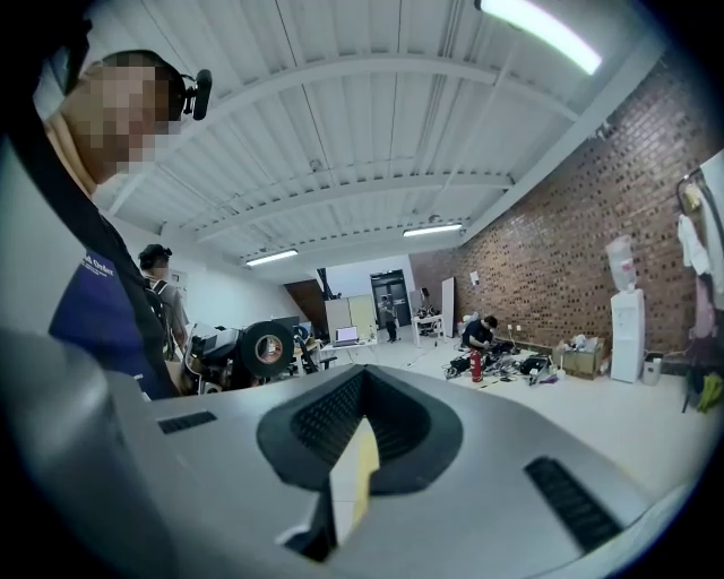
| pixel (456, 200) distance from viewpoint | 112.9 in |
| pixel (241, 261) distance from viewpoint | 155.3 in |
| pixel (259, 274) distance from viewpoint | 174.9 in |
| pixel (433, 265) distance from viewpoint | 244.7 in |
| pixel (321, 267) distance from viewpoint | 172.4 in |
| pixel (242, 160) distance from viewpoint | 56.3 in |
